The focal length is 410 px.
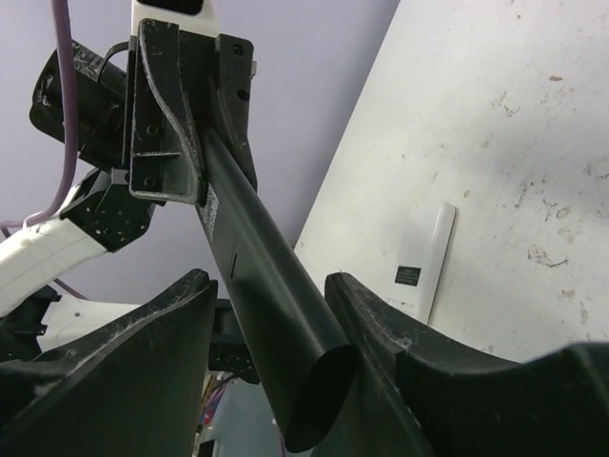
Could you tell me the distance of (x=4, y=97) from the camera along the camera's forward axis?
1.990ft

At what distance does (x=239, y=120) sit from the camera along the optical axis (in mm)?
221

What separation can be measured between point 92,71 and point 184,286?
235 mm

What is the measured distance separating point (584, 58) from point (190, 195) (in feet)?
0.99

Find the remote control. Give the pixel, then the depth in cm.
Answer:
[271, 287], 11.6 cm

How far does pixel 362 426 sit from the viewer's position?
0.304ft

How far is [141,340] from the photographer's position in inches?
3.15

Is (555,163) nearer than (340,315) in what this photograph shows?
No

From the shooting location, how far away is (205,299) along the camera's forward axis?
127 millimetres

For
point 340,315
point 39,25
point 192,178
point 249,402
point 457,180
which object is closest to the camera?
point 340,315

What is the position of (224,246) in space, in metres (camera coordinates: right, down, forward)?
(-0.030, 0.007, 0.154)

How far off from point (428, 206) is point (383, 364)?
344 mm

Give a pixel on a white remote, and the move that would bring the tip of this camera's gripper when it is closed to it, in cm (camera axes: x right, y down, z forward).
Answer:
(422, 262), offset (12.0, 1.3, 23.3)

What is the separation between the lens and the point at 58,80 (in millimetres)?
275

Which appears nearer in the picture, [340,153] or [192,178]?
[192,178]

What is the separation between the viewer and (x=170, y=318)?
93mm

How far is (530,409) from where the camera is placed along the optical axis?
0.04 meters

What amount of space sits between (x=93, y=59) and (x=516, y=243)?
0.34 m

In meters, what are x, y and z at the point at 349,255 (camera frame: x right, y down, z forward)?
(0.060, 0.036, 0.561)
